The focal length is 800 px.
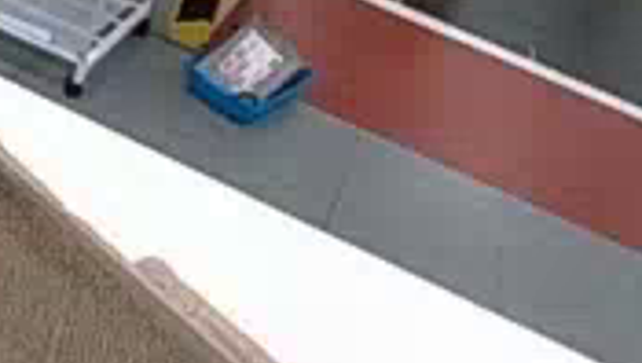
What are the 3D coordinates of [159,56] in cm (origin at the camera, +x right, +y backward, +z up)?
(-42.9, -205.5, 33.0)

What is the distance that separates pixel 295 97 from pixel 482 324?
171.0 centimetres

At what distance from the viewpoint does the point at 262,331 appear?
14.82 inches

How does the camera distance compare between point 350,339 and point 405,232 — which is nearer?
point 350,339

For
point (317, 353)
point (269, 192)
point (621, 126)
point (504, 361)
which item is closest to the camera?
point (317, 353)

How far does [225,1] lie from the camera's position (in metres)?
2.203

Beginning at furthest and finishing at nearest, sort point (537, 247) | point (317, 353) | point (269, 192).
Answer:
point (537, 247) > point (269, 192) > point (317, 353)

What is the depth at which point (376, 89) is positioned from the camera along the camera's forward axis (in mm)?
2371

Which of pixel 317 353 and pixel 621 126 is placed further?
pixel 621 126

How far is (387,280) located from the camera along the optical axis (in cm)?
43.9

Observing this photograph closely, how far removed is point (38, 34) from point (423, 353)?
5.322ft

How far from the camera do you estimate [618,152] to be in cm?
262.5

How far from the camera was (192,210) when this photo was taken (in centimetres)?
42.0

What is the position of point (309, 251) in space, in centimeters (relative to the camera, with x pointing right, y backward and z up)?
(-0.8, -43.3, -3.6)

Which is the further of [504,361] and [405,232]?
[405,232]

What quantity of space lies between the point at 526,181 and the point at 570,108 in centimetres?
60.5

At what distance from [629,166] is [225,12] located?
1306 mm

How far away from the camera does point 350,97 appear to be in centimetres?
227.6

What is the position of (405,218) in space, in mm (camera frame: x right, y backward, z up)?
(187, -1928, -81)

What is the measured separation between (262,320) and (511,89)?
245.1 cm

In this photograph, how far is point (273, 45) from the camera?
6.604 ft

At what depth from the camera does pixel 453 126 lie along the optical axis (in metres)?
2.357

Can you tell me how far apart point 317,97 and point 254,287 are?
1832 millimetres
